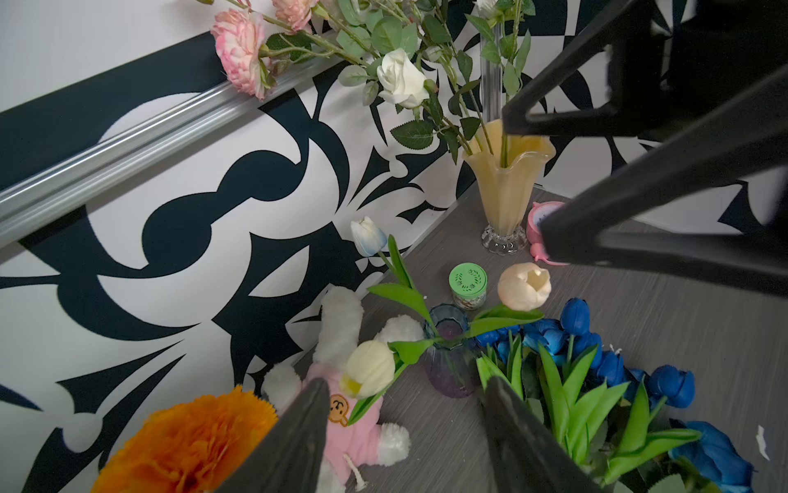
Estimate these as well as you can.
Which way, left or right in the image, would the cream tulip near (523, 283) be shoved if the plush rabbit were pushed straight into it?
right
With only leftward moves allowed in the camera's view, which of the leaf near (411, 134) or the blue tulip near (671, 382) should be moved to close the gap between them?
the blue tulip
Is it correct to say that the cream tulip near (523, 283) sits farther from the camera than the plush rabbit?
no
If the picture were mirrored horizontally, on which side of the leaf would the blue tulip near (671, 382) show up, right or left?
left
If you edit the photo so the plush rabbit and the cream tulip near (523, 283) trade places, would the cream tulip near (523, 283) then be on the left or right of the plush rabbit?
left
